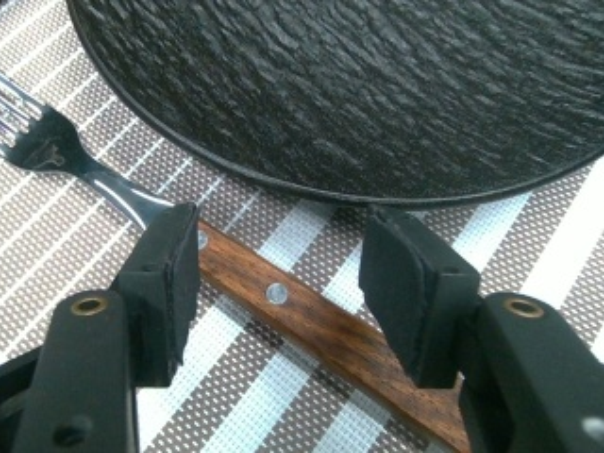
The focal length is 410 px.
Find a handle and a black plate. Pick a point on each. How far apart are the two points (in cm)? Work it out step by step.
Handle: at (348, 344), depth ≈ 10.7 cm
Black plate: at (418, 104), depth ≈ 12.9 cm
Difference across the image ≈ 7.5 cm
Depth difference = 12.9 - 10.7 = 2.2 cm
Straight-line distance = sqrt(difference across the image^2 + depth difference^2) = sqrt(7.5^2 + 2.2^2) = 7.8 cm
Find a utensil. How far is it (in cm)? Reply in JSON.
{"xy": [17, 125], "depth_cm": 14.3}
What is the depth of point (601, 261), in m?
0.126
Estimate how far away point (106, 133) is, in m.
0.142
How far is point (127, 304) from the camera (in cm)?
7.1
